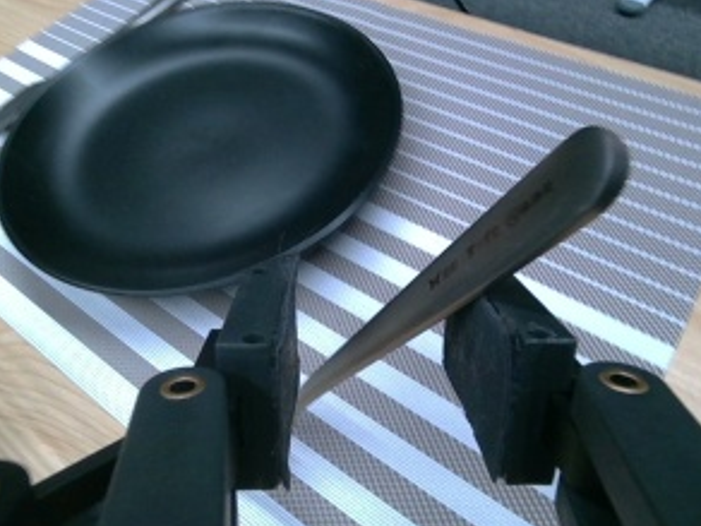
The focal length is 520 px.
the point at column 102, row 183 farther than the point at column 315, row 359 by (cm)	5.2
distance from camera to the point at column 3, row 8 (cm)	40.1
the plate at column 195, row 142 range from camera (cm)	28.5
depth to the point at column 630, row 311 (cm)	22.1
the point at column 392, row 371 z-depth (cm)	21.5
